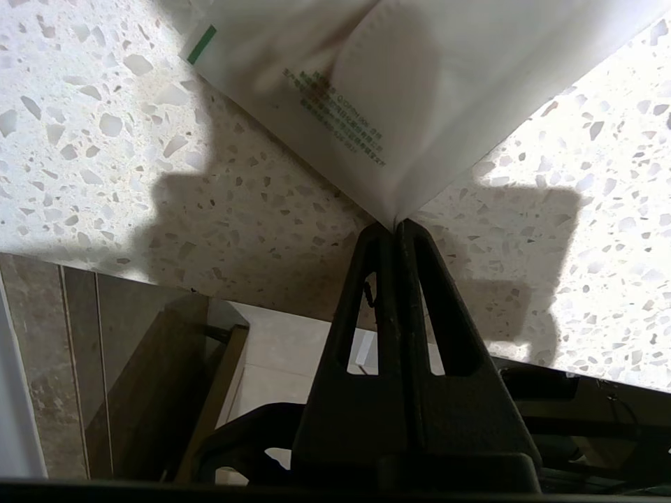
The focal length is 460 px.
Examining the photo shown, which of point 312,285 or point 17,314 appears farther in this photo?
point 17,314

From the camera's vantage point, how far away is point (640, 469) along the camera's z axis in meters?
0.225

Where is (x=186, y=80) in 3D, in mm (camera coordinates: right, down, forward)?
(-35, -40, 109)

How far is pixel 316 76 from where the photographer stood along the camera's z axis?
0.342 ft

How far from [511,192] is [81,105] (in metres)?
0.110

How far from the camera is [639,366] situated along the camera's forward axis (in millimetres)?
146

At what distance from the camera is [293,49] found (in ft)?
0.334

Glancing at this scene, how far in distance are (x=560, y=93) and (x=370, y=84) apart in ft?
0.144

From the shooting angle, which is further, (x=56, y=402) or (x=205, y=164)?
(x=56, y=402)

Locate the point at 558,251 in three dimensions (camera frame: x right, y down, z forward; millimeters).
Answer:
(62, 0, 124)

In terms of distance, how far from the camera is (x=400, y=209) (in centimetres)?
12.0

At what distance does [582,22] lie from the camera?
0.305 ft

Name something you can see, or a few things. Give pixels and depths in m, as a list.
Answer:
- square packet [390,91]: 0.104 m

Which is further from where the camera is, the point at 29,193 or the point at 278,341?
the point at 278,341

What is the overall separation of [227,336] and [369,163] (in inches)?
52.74

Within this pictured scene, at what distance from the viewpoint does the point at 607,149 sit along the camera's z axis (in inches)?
4.25

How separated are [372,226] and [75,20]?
84mm

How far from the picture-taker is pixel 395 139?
10.9 centimetres
